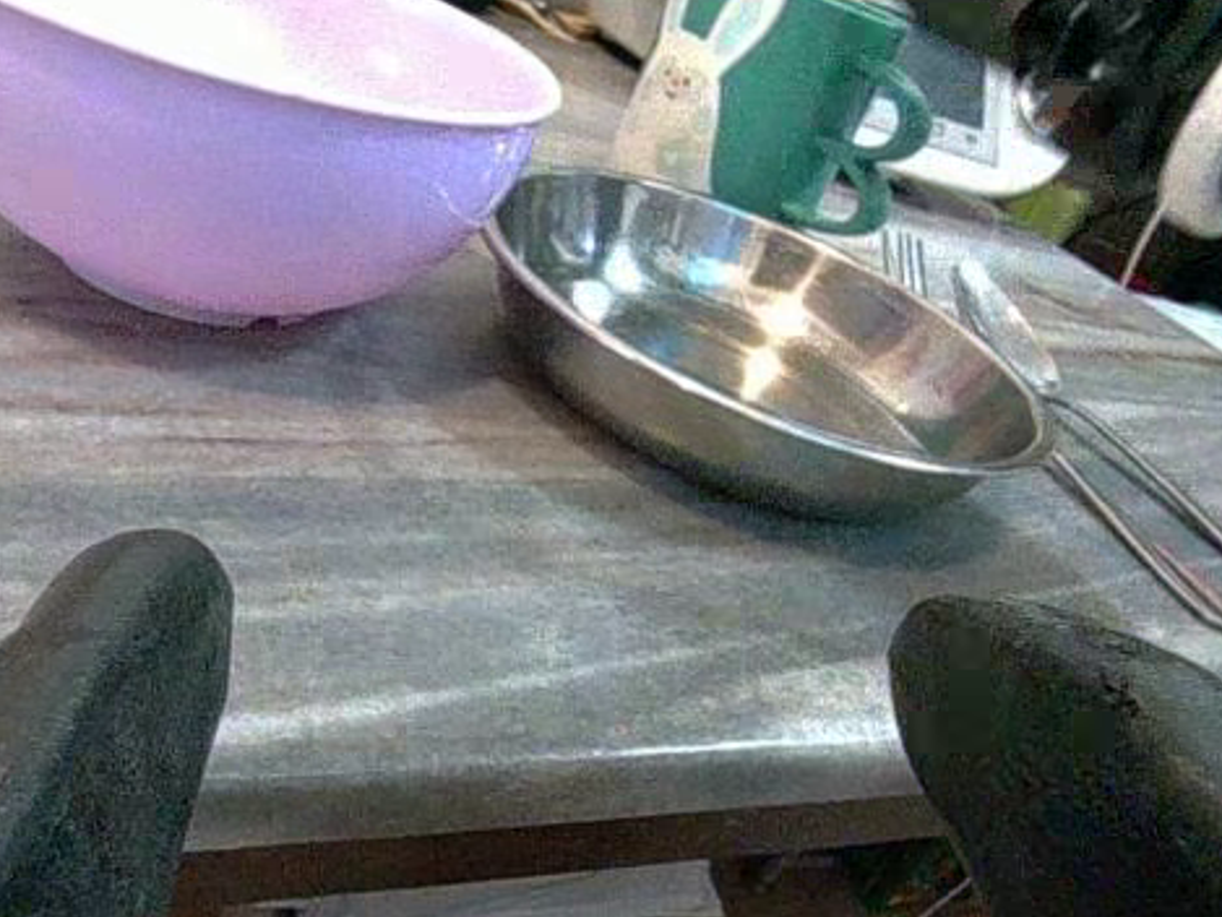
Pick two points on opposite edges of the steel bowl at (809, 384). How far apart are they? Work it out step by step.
Actual size ≈ 12.9 cm
Opposite edges: (488, 247), (1010, 471)
Size in pixels = √((1010 - 488)² + (471 - 247)²) = 568 px
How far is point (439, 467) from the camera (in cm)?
21.6
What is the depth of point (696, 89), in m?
0.370
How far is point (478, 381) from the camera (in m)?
0.248
